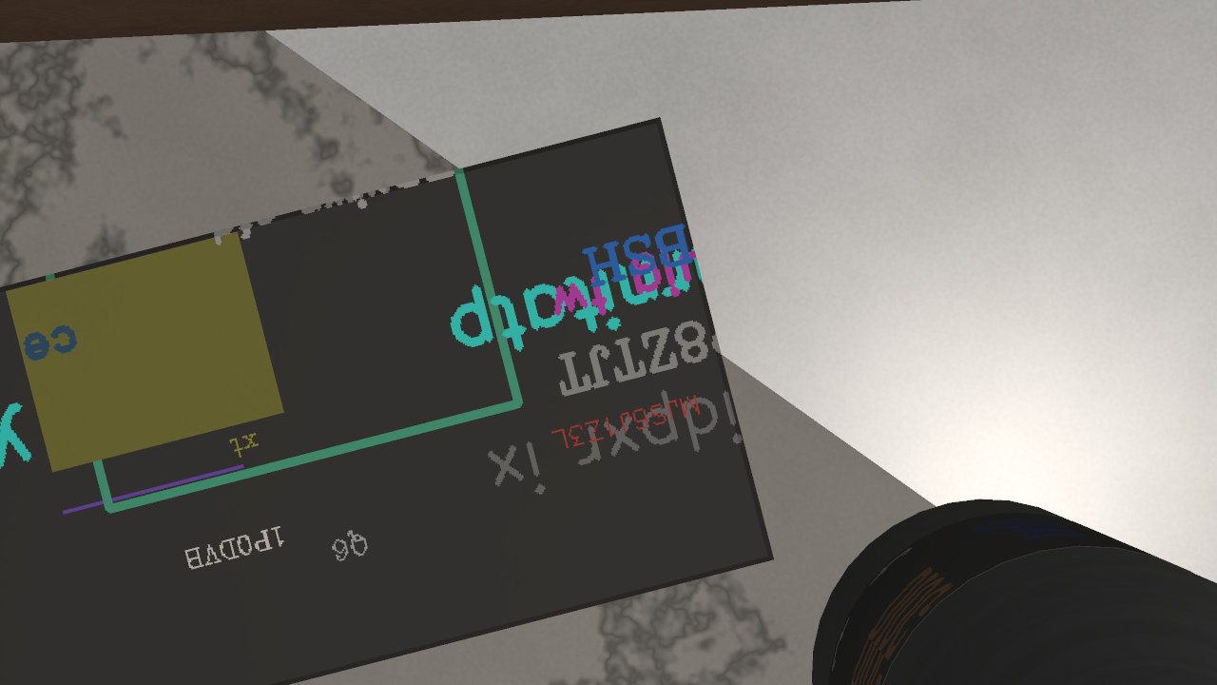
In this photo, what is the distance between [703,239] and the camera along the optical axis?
0.541 m

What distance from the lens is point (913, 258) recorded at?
54.1 cm

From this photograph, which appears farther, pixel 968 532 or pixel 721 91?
pixel 721 91

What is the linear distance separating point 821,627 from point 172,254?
13.6 cm

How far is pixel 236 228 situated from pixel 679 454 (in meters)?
0.074

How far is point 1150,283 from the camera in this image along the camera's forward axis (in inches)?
21.31

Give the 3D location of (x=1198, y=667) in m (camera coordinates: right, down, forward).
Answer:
(0.070, 0.039, 0.375)

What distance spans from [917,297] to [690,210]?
1.65 inches

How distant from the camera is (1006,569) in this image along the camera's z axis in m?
0.419

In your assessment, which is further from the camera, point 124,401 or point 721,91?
point 721,91

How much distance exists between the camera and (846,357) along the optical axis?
0.541m

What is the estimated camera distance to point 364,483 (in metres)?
0.467

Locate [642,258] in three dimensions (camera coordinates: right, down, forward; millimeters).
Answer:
(5, -13, 467)

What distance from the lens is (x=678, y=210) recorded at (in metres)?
0.467

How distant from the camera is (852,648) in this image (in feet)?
1.566

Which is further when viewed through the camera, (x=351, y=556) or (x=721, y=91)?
(x=721, y=91)

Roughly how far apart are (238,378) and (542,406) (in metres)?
0.045

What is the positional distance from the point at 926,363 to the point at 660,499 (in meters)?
0.090

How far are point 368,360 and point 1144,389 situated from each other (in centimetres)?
14.8

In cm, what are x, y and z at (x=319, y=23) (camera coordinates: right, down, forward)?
(-4.9, -5.4, 53.3)

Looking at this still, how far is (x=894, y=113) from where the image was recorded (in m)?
0.541
